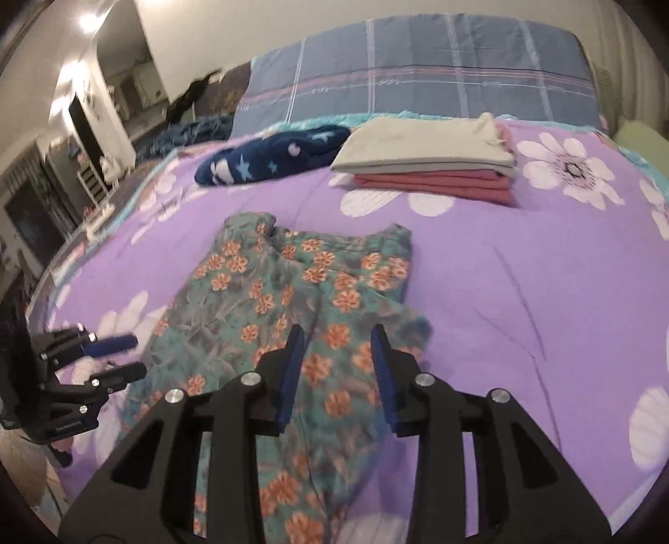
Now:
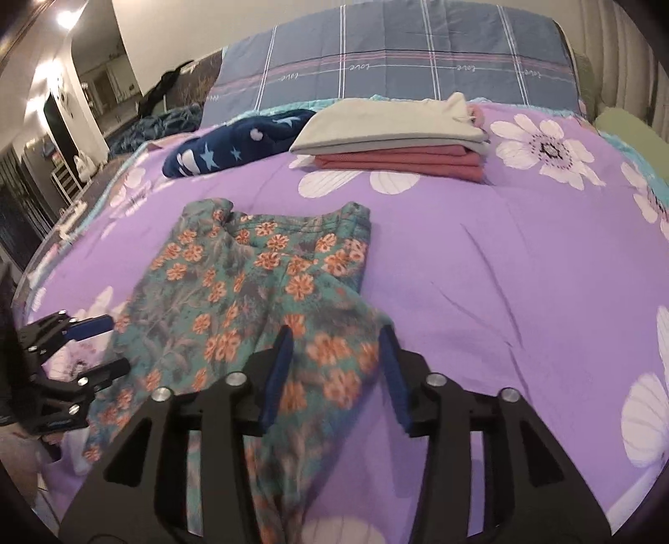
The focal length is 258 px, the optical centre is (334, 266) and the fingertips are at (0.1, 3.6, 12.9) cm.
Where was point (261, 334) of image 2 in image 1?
[311, 343]
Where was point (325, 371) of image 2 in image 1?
[369, 379]
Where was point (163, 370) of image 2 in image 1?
[208, 376]
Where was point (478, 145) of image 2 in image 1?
[508, 169]
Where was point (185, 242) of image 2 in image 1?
[229, 253]
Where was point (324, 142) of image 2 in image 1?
[363, 162]
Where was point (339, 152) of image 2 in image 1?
[378, 172]
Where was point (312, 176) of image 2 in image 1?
[353, 195]
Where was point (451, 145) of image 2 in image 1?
[484, 169]
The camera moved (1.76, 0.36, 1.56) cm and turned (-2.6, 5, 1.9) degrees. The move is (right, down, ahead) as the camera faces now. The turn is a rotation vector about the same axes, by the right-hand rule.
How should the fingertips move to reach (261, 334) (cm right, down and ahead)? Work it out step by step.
Same point in image 1: (311, 343)
Lens distortion: too large to triangulate
Estimated depth ≈ 15.0 cm
Right of the camera ≈ -4.5 cm
Down from the camera ≈ 4.1 cm
Offset = (right, down, depth) - fingertips = (-4.5, 4.1, 15.0) - (0.1, 3.6, 12.9) = (-4.6, 0.5, 2.1) cm
Would closing now pinch that exact spot? no
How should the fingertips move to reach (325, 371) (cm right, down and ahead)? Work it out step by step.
Same point in image 1: (369, 379)
Lens distortion: too large to triangulate
Estimated depth ≈ 12.3 cm
Right of the camera ≈ -0.4 cm
Down from the camera ≈ 5.3 cm
Offset = (right, down, depth) - fingertips = (-0.4, 5.3, 12.3) - (0.1, 3.6, 12.9) = (-0.5, 1.7, -0.6) cm
Would closing now pinch that exact spot? maybe
